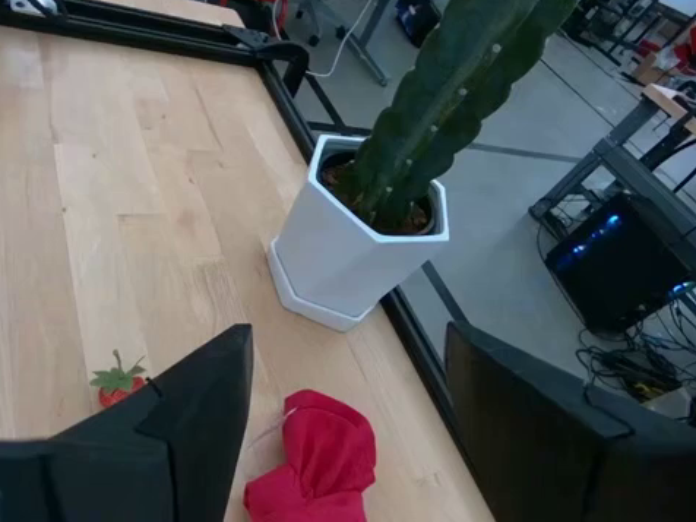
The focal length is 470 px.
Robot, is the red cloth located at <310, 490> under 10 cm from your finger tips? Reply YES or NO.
NO
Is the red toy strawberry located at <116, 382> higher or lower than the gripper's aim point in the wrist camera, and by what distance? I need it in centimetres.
down by 14.9 cm
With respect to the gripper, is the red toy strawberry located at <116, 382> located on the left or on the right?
left
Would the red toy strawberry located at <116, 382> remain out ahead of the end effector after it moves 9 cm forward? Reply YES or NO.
YES
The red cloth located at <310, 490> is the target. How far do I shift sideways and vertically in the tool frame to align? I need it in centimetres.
left by 0.4 cm; down by 20.5 cm
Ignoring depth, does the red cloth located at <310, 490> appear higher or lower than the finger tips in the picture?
lower
